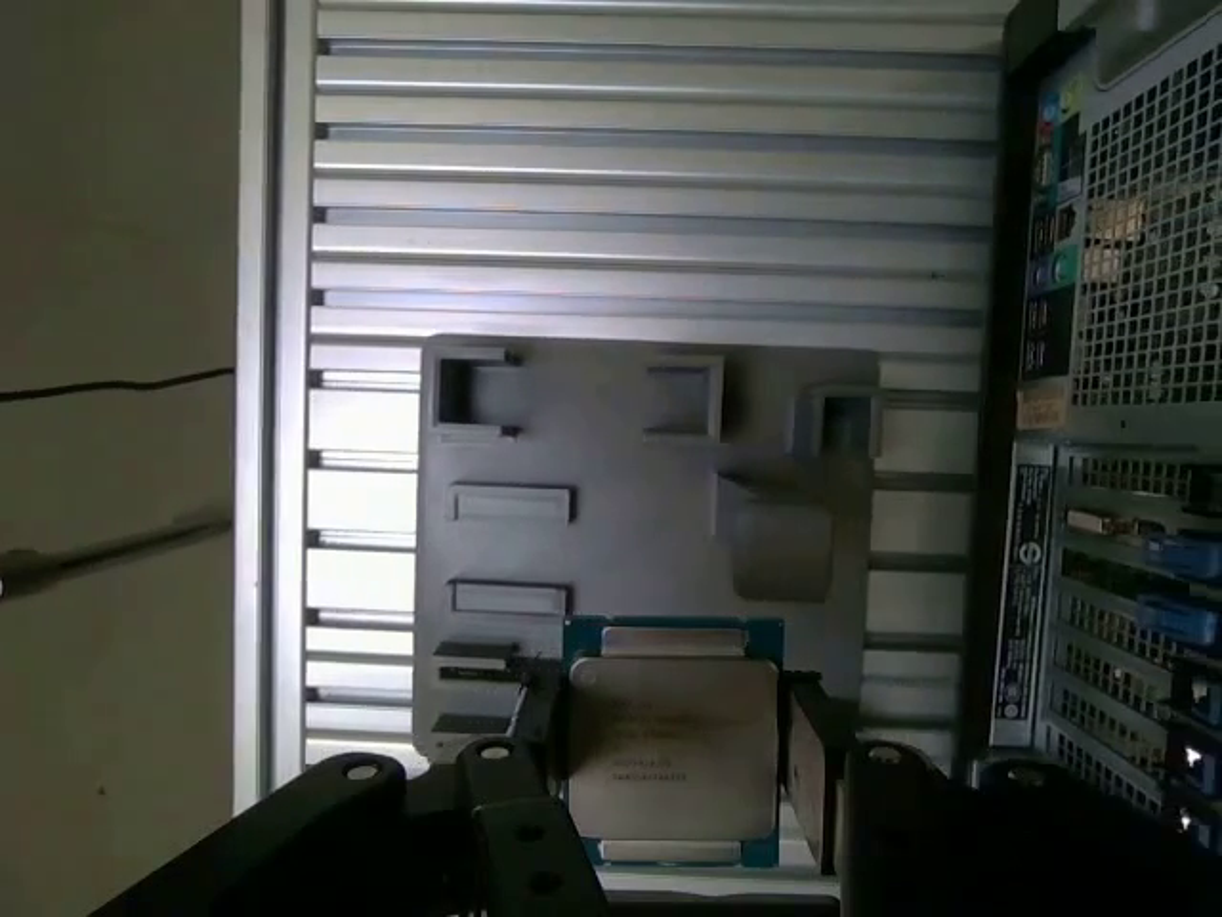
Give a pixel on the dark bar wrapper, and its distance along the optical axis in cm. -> Can't see any dark bar wrapper.
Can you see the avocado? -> No.
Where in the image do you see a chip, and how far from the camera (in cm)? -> (x=674, y=755), 15 centimeters
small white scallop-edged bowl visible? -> No.
